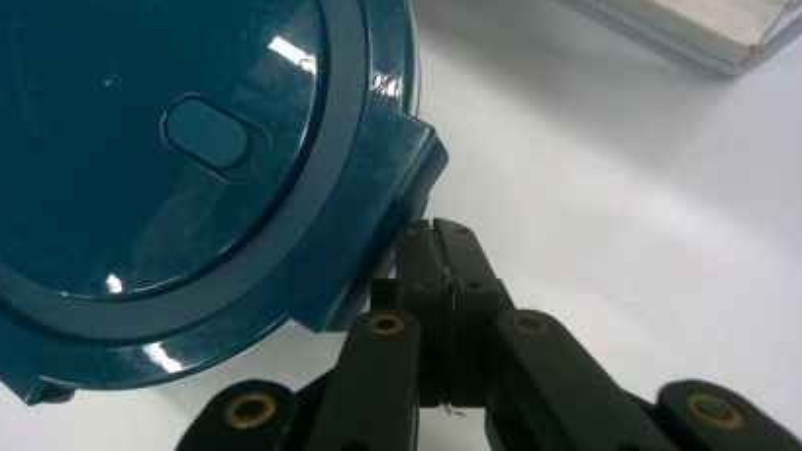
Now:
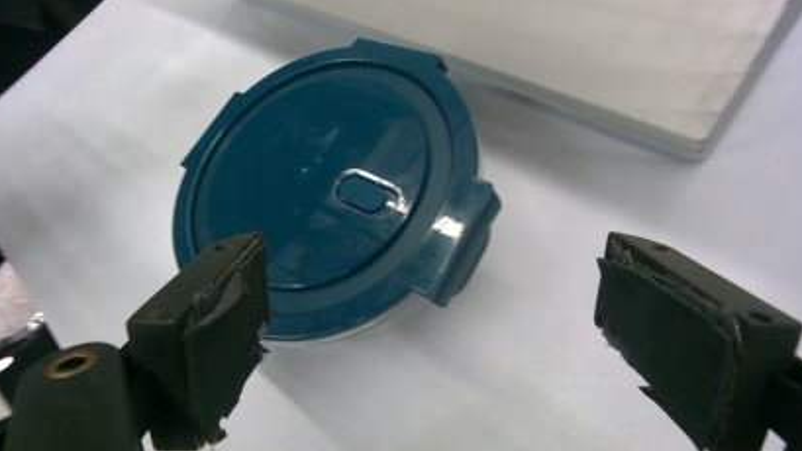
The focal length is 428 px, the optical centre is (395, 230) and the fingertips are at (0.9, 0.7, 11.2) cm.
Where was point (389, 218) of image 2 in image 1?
[255, 183]
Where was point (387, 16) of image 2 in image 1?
out of view
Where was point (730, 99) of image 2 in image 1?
out of view
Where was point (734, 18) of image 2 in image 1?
out of view
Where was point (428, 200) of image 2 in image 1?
[323, 152]
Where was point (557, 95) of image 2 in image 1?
out of view
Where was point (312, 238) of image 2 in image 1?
[128, 210]
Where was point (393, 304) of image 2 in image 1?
[263, 336]
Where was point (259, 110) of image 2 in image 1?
out of view
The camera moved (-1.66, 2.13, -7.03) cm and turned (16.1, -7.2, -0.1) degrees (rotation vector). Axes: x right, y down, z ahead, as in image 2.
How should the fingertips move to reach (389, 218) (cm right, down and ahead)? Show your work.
Match in image 1: (255, 183)
Lens distortion: small
Corrected for the turn = (255, 183) rotated by (-16.1, 7.2, 0.1) degrees = (312, 304)
Parallax in y = 304 − 218 = 86 px
Pixels from centre = 304 − 230 = 74 px
Depth = (focal length × move down − pixels from centre × move ahead) / parallax = (428 × 2.13 − 74 × (-7.03)) / 86 = (911.64 − (-520.22)) / 86 = 1431.86 / 86 = 16.6 cm
Right of the camera = (x − centre x) × depth / focal length = (389 − 395) × 16.6 / 428 = -0.2 cm
Down from the camera = (y − centre y) × depth / focal length = (218 − 230) × 16.6 / 428 = -0.5 cm
Offset = (right, down, depth) − fingertips = (-0.2, -0.5, 16.6) − (0.9, 0.7, 11.2) = (-1.1, -1.2, 5.4) cm
Would closing now pinch that exact spot? no
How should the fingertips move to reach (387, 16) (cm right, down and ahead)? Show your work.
Match in image 1: out of view, so can't triangulate
Depth ≈ 29.9 cm
Right of the camera ≈ -0.6 cm
Down from the camera ≈ -15.1 cm
Offset = (right, down, depth) − fingertips = (-0.6, -15.1, 29.9) − (0.9, 0.7, 11.2) = (-1.5, -15.8, 18.7) cm
Would closing now pinch that exact spot? no
